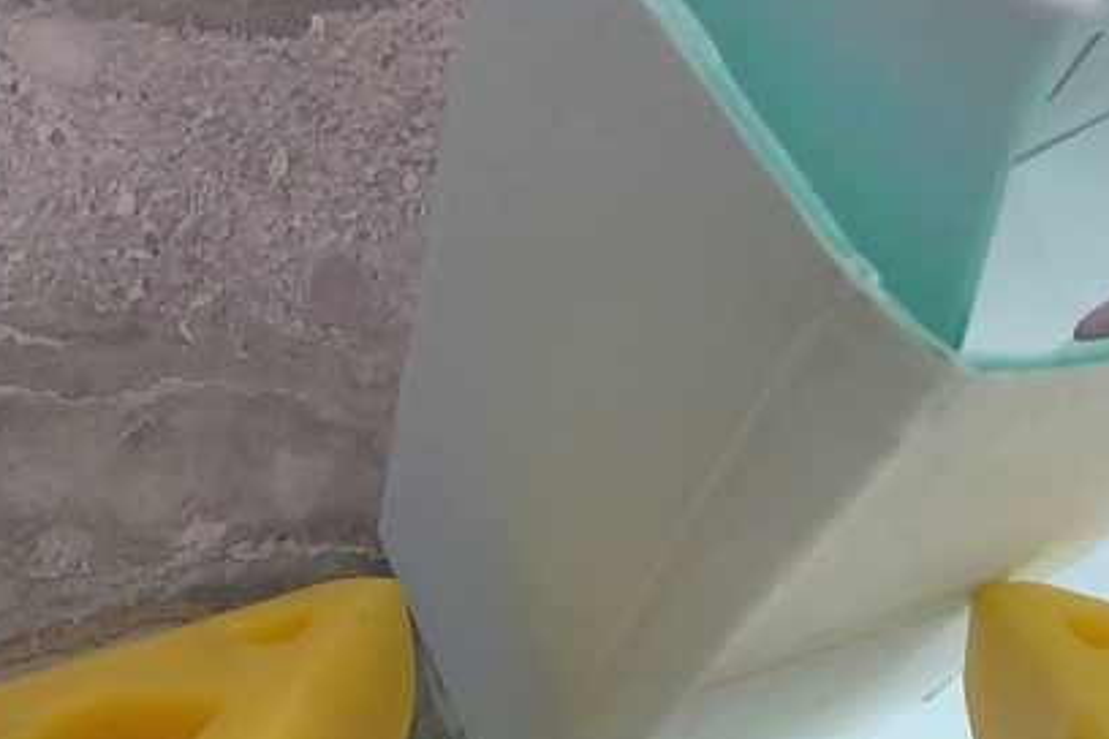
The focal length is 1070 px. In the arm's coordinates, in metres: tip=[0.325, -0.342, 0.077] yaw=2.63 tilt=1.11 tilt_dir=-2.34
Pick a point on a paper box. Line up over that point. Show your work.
Paper box: at (710, 474)
Where the gripper would land: (688, 639)
Gap right in the picture ≈ -0.014 m, ignoring height (the point only appears right of the landing spot because of the viewpoint)
Gap up in the picture ≈ 0.001 m
Picture right, in the arm's axes = (cos(yaw), sin(yaw)) = (cos(2.63), sin(2.63)) = (-0.872, 0.490)
Picture up, in the arm's axes = (-sin(yaw), cos(yaw)) = (-0.490, -0.872)
Move = gap right × picture right + gap up × picture up = -0.014 × (-0.872, 0.490) + 0.001 × (-0.490, -0.872) = (0.012, -0.008) m
Target = tip + move = (0.325, -0.342) + (0.012, -0.008) = (0.337, -0.350) m
Distance to move = √(0.012² + (-0.008)²) = 0.014 m
Lined up to begin with (within 0.02 m)? 0.014 < 0.02, so yes
